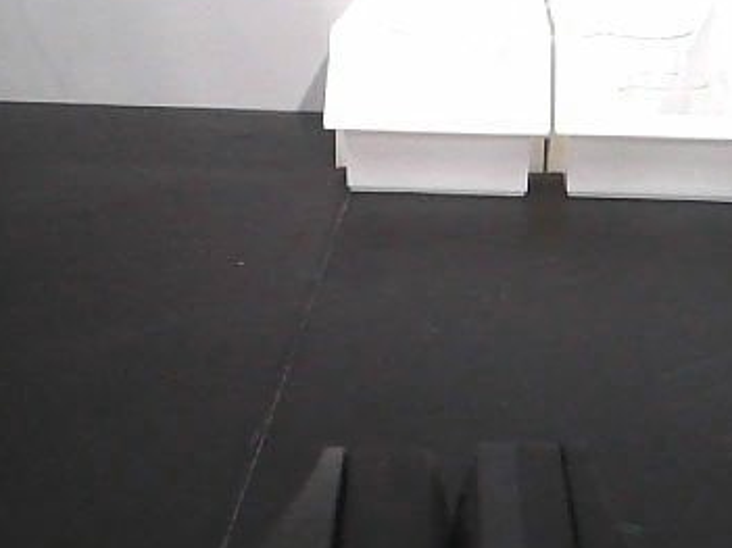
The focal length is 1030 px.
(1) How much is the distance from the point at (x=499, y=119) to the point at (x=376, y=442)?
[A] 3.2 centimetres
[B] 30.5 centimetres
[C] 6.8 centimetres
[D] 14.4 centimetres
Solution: [B]
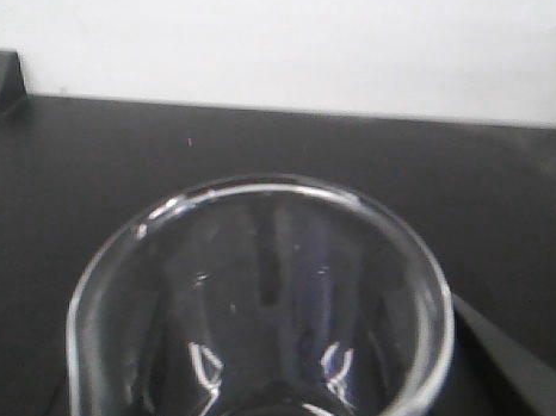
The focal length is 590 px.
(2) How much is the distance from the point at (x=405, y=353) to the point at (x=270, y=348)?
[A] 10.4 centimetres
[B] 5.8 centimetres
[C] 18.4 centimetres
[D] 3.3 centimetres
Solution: [D]
